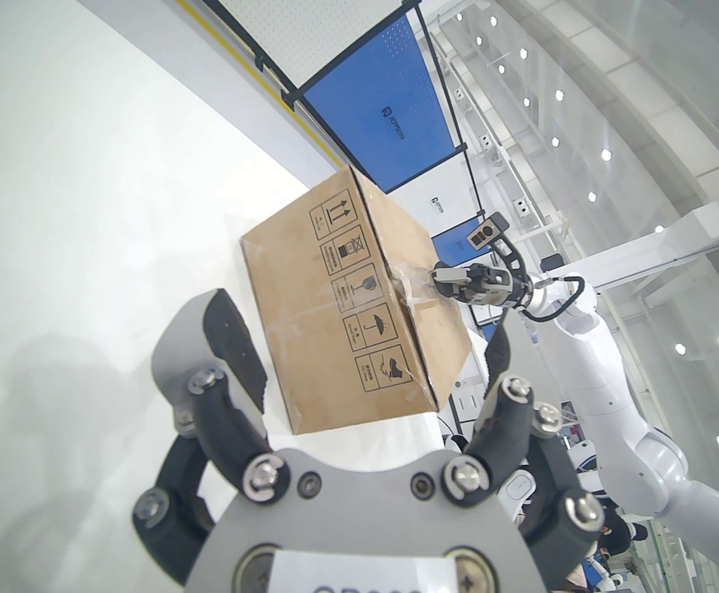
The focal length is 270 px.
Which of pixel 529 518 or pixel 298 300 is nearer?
pixel 529 518

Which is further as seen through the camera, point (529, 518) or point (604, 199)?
point (604, 199)

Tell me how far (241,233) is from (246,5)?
2.185 meters

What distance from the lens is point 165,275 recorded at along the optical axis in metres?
0.229

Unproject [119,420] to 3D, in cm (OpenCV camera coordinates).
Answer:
(-16.6, 8.3, 16.9)

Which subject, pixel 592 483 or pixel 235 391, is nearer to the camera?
pixel 235 391

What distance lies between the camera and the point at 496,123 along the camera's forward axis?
5511 millimetres

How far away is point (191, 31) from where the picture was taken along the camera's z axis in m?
1.333

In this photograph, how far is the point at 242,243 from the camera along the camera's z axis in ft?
1.032

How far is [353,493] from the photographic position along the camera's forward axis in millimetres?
58

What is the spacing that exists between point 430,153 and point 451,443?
269.4 centimetres

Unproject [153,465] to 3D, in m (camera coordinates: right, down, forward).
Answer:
(-0.148, 0.117, 0.175)

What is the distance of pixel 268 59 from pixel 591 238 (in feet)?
18.838

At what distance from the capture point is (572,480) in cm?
6.6

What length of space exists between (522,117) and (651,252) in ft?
11.792

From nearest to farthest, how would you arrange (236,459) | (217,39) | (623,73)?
(236,459)
(217,39)
(623,73)

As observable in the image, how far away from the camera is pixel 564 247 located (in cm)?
513.6

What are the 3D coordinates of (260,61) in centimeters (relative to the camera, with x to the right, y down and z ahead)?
(-77.0, -168.2, 182.8)

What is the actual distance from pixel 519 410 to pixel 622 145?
6008mm

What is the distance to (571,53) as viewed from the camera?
4039 mm

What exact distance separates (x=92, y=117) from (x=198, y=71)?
158.0 centimetres

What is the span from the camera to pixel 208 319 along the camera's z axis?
9.1cm

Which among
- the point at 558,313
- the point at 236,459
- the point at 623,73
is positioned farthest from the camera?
the point at 623,73
